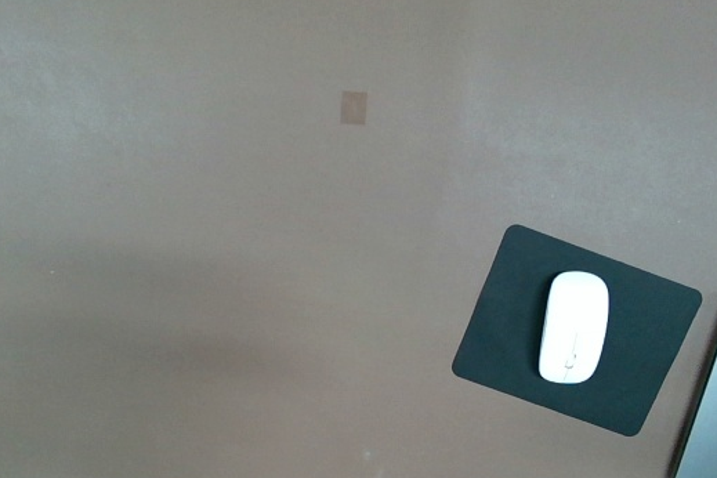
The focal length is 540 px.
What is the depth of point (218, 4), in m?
0.50
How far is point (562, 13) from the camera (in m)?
0.48
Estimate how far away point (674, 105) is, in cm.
49.4
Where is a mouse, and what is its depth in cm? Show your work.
Pixel: (575, 325)
Edges: (567, 383), (582, 272)
Size in pixels = √((582 − 567)² + (383 − 272)²) = 112 px
Real size ≈ 10.9 cm
Depth = focal length × real size / size in pixels = 540 × 10.9 / 112 = 52.6 cm
